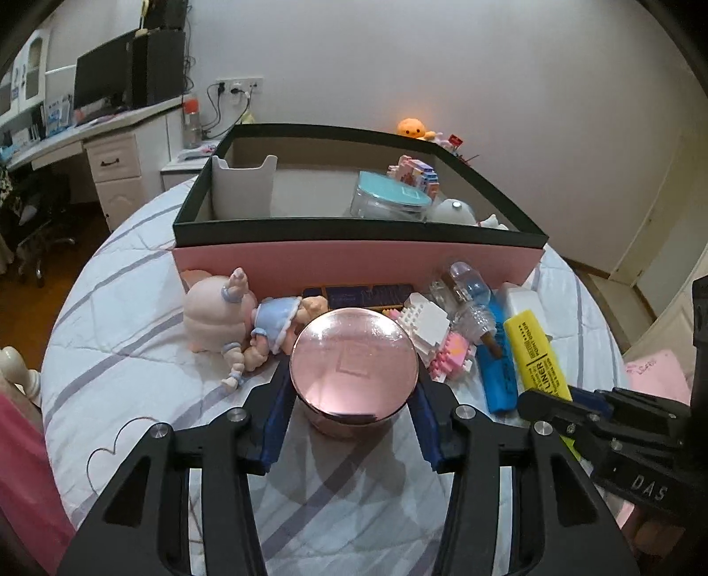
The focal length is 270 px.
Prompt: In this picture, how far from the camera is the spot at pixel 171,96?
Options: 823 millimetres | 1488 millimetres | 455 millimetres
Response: 823 millimetres

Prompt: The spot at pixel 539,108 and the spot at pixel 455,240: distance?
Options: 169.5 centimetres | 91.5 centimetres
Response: 169.5 centimetres

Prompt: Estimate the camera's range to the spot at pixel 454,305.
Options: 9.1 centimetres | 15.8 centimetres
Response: 15.8 centimetres

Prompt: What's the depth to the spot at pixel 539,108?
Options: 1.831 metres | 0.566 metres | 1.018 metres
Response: 1.018 metres

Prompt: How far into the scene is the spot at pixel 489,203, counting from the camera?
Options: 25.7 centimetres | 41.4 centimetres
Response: 25.7 centimetres

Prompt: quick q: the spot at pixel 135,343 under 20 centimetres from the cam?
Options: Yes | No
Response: Yes

